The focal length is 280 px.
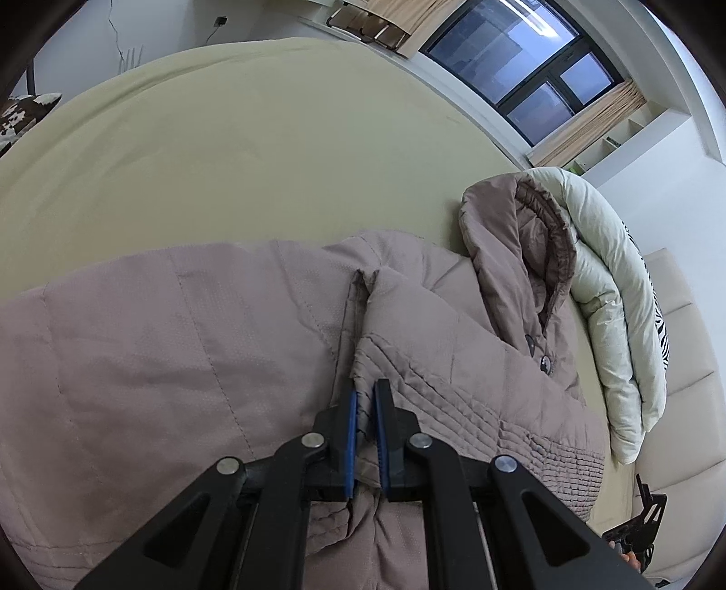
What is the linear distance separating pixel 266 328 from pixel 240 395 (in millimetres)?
36

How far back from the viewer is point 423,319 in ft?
0.553

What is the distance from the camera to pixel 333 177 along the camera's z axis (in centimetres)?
25.5

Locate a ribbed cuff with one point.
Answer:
(435,400)

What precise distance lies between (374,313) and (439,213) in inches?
9.76

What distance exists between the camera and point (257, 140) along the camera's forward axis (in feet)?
0.727

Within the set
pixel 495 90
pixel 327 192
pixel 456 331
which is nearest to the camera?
pixel 456 331

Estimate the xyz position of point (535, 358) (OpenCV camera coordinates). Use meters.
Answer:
(0.196, 0.054, 0.271)

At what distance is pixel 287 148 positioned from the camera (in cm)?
24.0

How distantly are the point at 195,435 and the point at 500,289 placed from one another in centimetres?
26.0

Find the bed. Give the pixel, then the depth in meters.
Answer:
(254, 150), 0.214 meters

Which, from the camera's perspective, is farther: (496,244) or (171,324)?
(496,244)

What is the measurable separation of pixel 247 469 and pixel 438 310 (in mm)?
148

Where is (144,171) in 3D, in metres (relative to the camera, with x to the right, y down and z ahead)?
(-0.172, -0.109, 0.145)

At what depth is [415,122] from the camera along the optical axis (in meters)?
0.505

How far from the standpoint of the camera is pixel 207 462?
90mm

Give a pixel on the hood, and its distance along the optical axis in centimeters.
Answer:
(512,236), 28.8 centimeters

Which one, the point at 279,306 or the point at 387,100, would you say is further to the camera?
the point at 387,100

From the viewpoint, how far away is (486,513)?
58 mm

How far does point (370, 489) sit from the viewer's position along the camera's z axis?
0.413 ft

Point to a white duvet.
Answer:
[608,290]
